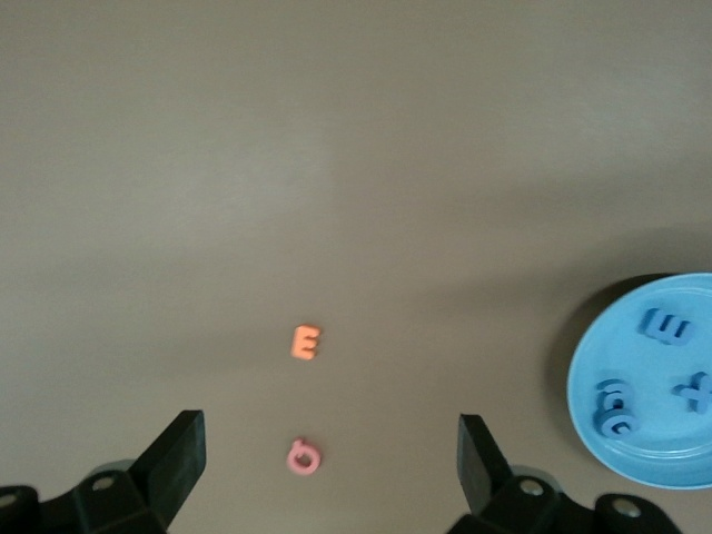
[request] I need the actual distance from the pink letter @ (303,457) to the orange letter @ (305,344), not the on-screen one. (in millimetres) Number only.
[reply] 126
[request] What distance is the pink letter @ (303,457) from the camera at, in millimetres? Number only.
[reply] 443
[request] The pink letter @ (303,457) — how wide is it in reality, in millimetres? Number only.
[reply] 32
